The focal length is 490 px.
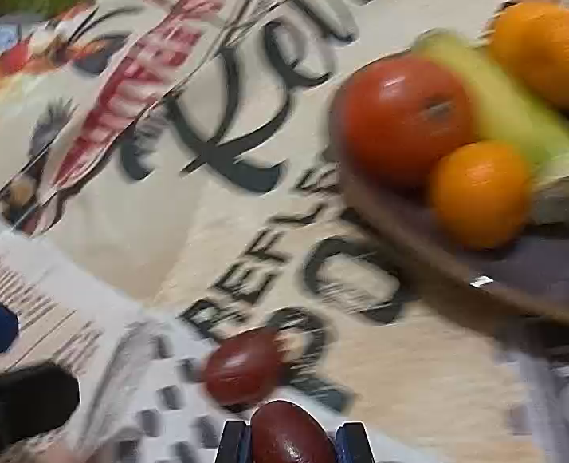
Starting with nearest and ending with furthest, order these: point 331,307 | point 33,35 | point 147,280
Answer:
point 331,307
point 147,280
point 33,35

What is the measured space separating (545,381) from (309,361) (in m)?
0.07

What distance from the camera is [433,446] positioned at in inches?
4.93

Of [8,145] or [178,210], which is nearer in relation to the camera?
[178,210]

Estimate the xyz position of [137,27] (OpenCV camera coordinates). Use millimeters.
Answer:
(-106, -154, 332)

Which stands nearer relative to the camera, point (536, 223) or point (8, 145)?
point (536, 223)

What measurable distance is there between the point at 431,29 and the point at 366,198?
205mm

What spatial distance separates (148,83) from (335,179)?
0.15 m

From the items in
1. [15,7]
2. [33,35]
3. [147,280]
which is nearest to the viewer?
[147,280]

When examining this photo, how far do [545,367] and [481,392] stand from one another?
0.075 feet

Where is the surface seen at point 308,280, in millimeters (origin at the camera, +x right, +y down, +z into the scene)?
(9, 17, 174)

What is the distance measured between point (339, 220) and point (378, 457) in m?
0.09

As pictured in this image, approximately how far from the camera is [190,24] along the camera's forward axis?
1.090 ft

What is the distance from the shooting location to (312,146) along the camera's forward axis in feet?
0.75

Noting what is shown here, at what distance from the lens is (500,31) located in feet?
0.65

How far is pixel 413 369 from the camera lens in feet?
0.47

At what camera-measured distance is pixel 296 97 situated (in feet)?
0.85

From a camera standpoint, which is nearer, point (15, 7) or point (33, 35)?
point (33, 35)

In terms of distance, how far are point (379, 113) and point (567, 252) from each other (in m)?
0.08

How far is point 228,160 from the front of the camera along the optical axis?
0.23 meters

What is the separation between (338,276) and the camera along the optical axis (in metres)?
0.17

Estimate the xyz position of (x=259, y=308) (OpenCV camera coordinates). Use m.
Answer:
(-0.009, 0.027, 0.172)

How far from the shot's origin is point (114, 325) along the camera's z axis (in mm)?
181
